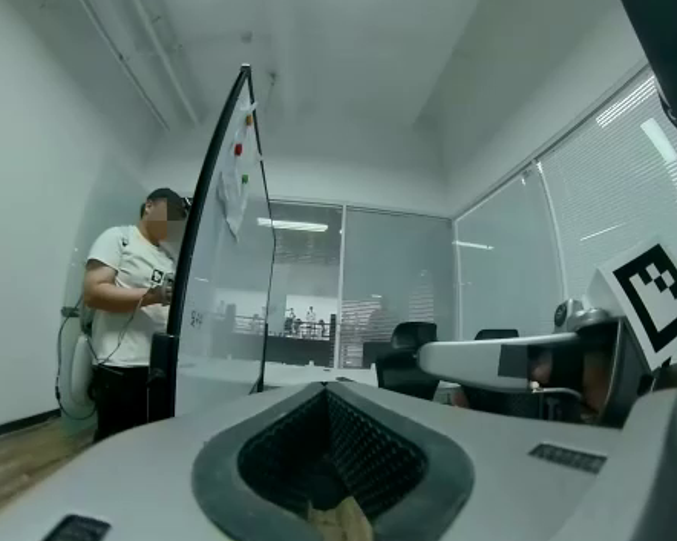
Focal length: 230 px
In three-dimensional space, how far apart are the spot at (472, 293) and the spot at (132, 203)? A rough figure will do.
It comes to 3.8 m.

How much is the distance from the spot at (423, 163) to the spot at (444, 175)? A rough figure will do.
Close to 0.3 m.

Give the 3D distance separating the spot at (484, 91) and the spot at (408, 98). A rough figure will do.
approx 0.9 m

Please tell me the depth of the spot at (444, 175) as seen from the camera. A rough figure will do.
That's 2.7 m.

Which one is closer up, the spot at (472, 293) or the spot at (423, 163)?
The closer one is the spot at (472, 293).

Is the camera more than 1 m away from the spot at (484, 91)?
Yes

